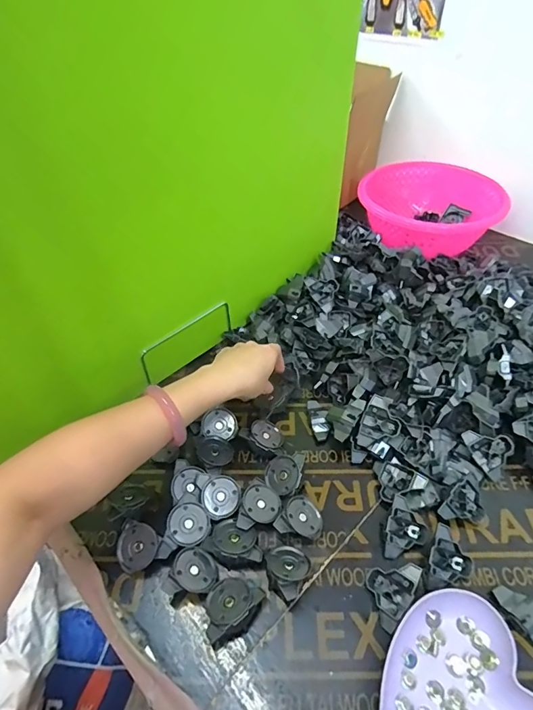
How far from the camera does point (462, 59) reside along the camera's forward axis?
2.380 ft

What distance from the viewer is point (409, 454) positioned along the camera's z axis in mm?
493

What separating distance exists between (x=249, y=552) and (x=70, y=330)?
0.307m

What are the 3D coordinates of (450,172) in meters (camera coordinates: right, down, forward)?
(0.359, -0.355, 0.821)

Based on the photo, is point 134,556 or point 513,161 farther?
point 513,161

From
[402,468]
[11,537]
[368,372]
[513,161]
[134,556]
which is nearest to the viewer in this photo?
[11,537]

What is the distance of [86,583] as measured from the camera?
415 mm

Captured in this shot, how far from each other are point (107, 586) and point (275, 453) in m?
0.217

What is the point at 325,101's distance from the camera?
555mm

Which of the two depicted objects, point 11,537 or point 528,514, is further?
point 528,514

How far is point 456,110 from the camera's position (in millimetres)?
774

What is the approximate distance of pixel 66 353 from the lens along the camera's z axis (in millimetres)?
488

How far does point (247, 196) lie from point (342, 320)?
0.750 ft

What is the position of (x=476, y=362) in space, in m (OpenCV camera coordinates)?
(0.273, 0.010, 0.547)

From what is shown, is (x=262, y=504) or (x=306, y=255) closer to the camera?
(x=262, y=504)

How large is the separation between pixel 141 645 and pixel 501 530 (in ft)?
1.232

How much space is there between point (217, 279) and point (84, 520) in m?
0.345

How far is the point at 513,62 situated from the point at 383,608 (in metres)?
0.840

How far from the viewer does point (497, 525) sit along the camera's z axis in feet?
1.480

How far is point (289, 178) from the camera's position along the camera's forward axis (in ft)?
1.944

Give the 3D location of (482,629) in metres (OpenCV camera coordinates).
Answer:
(0.193, 0.246, 0.376)

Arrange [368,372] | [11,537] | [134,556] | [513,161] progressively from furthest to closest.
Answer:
[513,161], [368,372], [134,556], [11,537]

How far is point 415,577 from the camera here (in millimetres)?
392
